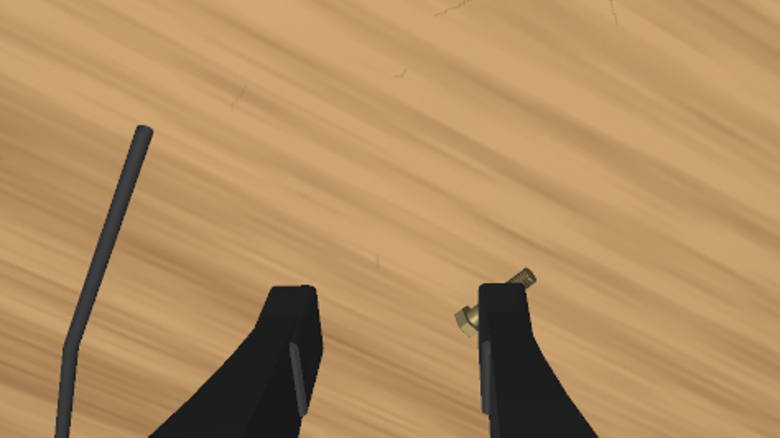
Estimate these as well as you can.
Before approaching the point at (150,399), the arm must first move 0.085 meters to the left and 0.083 meters down.
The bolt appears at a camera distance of 0.187 meters.
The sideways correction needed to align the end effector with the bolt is 0.014 meters to the right.
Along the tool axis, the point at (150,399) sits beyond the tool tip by 0.068 meters.
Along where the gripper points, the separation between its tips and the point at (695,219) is 0.065 meters.
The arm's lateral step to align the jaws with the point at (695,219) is 0.073 meters to the right.
